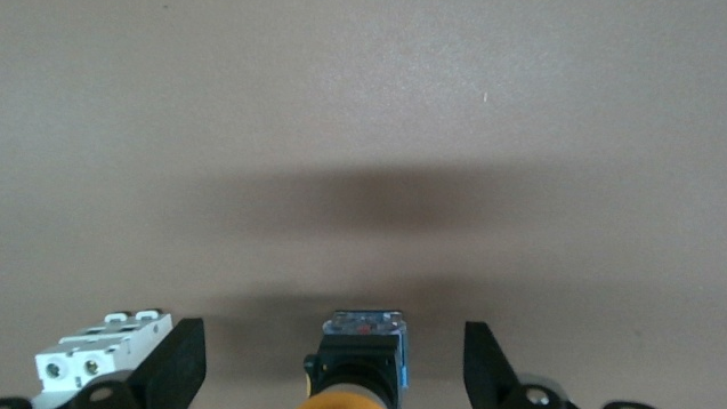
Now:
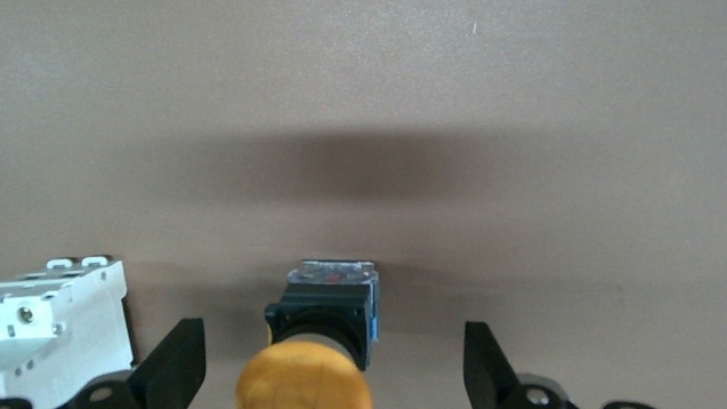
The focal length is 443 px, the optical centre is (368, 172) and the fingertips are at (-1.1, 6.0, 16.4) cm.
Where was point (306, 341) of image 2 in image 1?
[343, 391]
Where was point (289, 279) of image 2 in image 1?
[324, 330]
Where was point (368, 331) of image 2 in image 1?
[398, 380]
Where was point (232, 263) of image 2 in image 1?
[271, 314]
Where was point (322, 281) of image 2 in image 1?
[354, 332]
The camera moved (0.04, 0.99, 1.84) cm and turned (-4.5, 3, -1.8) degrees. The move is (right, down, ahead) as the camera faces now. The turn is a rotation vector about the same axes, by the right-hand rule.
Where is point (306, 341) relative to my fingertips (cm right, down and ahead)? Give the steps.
In image 1: (343, 391)
Lens distortion: small
With the camera's turn undone = (343, 391) rotated by (4.5, -3, 1.8) degrees = (315, 349)
Shift in x = 315 − 306 = 9 px, too small to triangulate
Depth ≈ 12.2 cm
Right of the camera = (x − centre x) × depth ÷ focal length = (306 − 368) × 12.2 ÷ 443 = -1.7 cm
Down from the camera = (y − centre y) × depth ÷ focal length = (341 − 172) × 12.2 ÷ 443 = 4.7 cm
Offset = (right, down, depth) − fingertips = (-1.7, 4.7, 12.2) − (-1.1, 6.0, 16.4) = (-0.6, -1.3, -4.2) cm
Would closing now pinch that exact spot? maybe
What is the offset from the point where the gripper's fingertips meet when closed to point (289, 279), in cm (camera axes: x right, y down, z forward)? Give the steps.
In image 1: (324, 330)
Lens distortion: small
With the camera's turn undone = (324, 330) rotated by (4.5, -3, 1.8) degrees = (297, 291)
Shift in y = 291 − 279 = 12 px
Pixels from centre = 291 − 172 = 119 px
Depth = (focal length × move down − pixels from centre × move ahead) ÷ shift = (443 × 0.99 − 119 × 1.84) ÷ 12 = (438.57 − 218.96) ÷ 12 = 219.61 ÷ 12 = 18.3 cm
Right of the camera = (x − centre x) × depth ÷ focal length = (289 − 368) × 18.3 ÷ 443 = -3.3 cm
Down from the camera = (y − centre y) × depth ÷ focal length = (279 − 172) × 18.3 ÷ 443 = 4.4 cm
Offset = (right, down, depth) − fingertips = (-3.3, 4.4, 18.3) − (-1.1, 6.0, 16.4) = (-2.2, -1.6, 1.9) cm
Would closing now pinch that exact spot? no
